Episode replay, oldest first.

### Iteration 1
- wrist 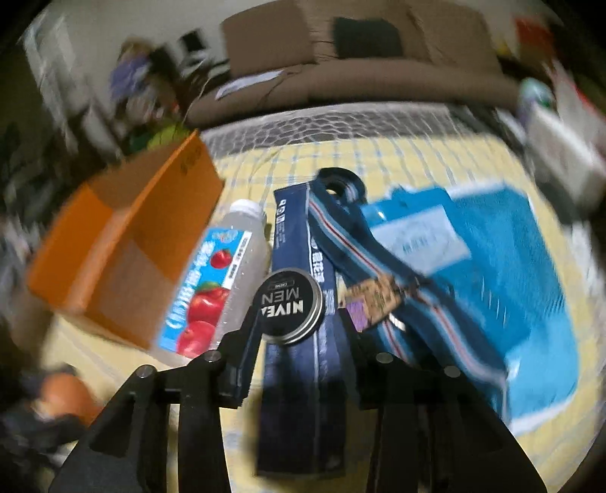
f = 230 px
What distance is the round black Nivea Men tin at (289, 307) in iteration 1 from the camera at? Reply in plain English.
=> Depth: 15.8 cm.
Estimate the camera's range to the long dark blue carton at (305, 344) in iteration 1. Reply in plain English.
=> That's 15.2 cm.

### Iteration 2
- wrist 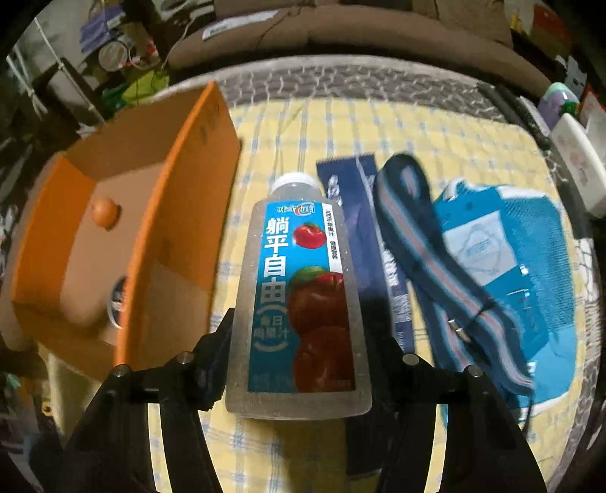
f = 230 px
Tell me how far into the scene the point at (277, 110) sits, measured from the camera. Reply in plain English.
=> The depth is 25.9 cm.
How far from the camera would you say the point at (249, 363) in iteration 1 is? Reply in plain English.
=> About 8.3 cm from the camera.
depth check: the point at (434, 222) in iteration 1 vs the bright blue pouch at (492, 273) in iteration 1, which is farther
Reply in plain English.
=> It's the point at (434, 222) in iteration 1.

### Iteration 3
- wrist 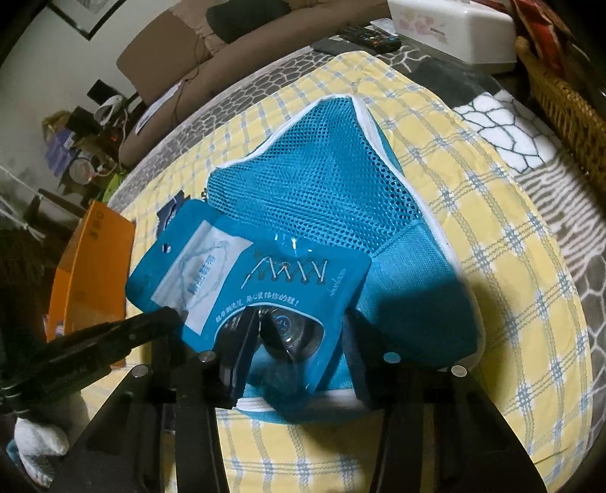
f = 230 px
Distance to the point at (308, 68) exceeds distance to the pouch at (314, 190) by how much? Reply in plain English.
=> Around 13.4 cm, I think.
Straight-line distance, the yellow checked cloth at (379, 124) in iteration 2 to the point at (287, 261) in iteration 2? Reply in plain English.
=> 21.7 cm or so.
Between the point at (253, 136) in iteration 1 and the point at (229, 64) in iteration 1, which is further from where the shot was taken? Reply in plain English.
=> the point at (229, 64) in iteration 1
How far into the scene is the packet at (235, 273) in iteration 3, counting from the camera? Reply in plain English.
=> Somewhere near 14.8 cm.
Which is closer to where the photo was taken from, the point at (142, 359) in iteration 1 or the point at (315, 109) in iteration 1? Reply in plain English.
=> That's the point at (142, 359) in iteration 1.
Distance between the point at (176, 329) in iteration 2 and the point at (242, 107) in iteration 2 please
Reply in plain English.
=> Just about 29.3 cm.
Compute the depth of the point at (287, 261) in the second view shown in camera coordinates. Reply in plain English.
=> The camera is 11.0 cm from the point at (287, 261) in the second view shown.
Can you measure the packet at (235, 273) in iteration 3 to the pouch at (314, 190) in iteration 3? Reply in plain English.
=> About 7.9 cm apart.
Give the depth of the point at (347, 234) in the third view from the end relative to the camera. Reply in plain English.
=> 17.0 cm or so.
